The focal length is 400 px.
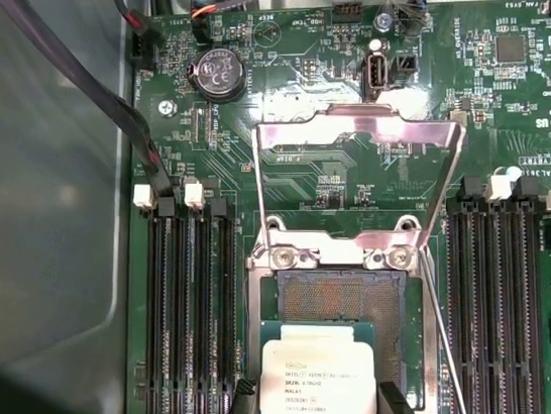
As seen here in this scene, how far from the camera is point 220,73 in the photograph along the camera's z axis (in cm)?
16.9

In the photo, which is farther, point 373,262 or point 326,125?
point 373,262

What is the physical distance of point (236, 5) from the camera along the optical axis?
0.519ft

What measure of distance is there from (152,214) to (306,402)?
3.67 inches

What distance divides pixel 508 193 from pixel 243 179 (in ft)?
0.33

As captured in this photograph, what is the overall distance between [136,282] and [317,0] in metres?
0.15

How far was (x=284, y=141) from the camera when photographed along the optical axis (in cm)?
12.0

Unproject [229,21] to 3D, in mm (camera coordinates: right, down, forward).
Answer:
(-21, -83, 177)

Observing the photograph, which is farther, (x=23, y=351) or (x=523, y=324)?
(x=523, y=324)

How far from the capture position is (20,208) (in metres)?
0.11

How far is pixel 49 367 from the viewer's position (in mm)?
125

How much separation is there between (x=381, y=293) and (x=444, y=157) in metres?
0.06

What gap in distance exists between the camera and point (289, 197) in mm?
169

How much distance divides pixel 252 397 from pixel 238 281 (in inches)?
1.86

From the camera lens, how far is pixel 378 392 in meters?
0.15

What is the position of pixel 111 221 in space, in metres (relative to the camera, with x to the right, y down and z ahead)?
(-0.068, 0.006, 0.163)

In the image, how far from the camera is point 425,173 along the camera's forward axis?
166mm

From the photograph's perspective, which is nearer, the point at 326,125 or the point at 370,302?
the point at 326,125

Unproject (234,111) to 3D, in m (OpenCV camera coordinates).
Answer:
(-0.018, -0.042, 0.174)

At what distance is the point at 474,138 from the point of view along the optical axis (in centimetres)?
16.6

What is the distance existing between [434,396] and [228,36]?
0.17 metres
